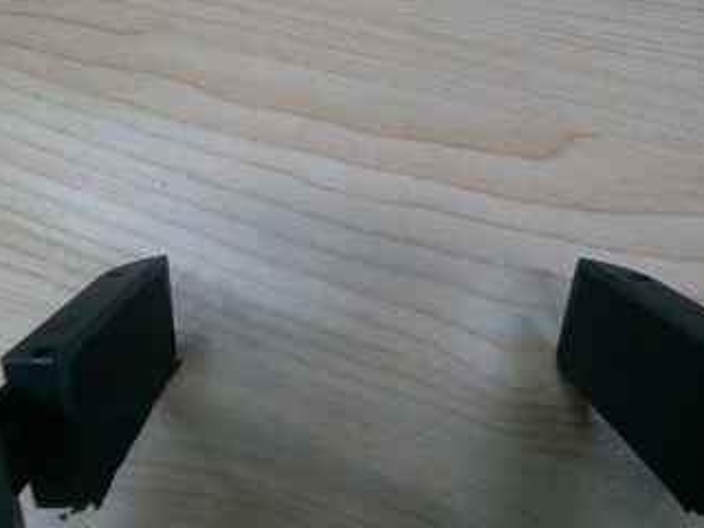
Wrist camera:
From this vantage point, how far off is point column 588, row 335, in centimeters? 8.5 centimeters
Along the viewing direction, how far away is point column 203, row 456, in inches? 3.5 inches
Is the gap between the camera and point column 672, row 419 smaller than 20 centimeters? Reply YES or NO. YES
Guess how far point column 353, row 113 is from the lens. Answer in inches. 5.2 inches
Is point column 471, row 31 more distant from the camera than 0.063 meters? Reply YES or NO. YES
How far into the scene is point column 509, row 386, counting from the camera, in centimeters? 10.0 centimeters
